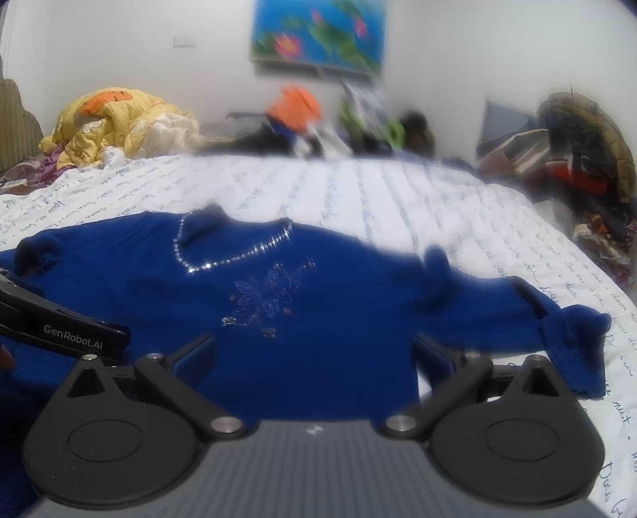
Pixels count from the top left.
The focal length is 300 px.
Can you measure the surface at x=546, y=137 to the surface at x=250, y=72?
209.3 centimetres
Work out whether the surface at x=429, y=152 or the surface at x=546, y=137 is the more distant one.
the surface at x=429, y=152
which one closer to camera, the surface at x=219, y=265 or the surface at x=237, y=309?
the surface at x=237, y=309
